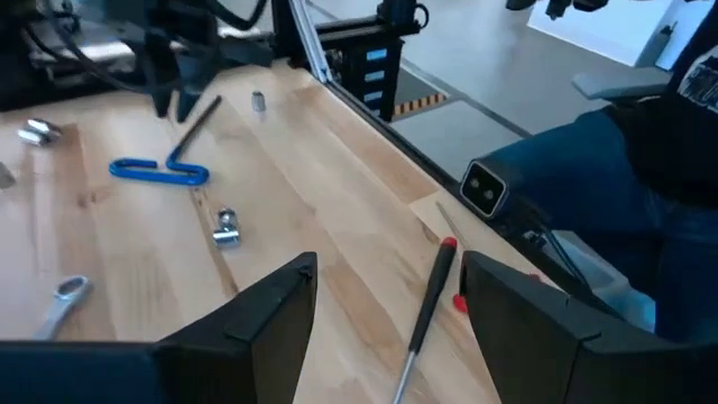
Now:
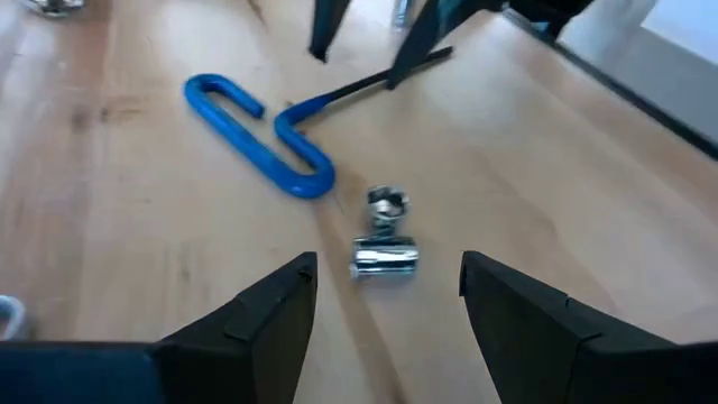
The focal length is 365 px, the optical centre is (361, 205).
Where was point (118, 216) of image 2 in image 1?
[112, 241]
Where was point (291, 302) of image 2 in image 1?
on the gripper
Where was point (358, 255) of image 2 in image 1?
[214, 235]
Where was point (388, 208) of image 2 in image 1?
[229, 217]
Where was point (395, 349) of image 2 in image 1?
[232, 269]
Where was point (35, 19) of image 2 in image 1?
[37, 149]
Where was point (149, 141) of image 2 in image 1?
[119, 206]
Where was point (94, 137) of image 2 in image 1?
[91, 209]
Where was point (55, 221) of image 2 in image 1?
[85, 248]
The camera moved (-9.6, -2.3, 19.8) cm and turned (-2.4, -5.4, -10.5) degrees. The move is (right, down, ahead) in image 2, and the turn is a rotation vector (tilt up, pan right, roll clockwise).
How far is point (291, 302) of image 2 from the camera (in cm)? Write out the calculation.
Same point in image 1: it moves with the camera, so can't triangulate
Estimated depth ≈ 7.6 cm
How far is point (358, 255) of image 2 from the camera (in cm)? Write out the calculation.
Same point in image 1: (214, 235)
Lens distortion: small
Corrected for the turn = (214, 235) rotated by (2.4, 5.4, 10.5) degrees = (251, 196)
Parallax in x = 251 - 358 = -107 px
Pixels from centre = 251 - 361 = -110 px
Depth = (focal length · move right - pixels from centre · move ahead) / parallax = (365 · (-9.6) - (-110) · 19.8) / (-107) = (-3504 - (-2178)) / (-107) = -1326 / (-107) = 12.4 cm
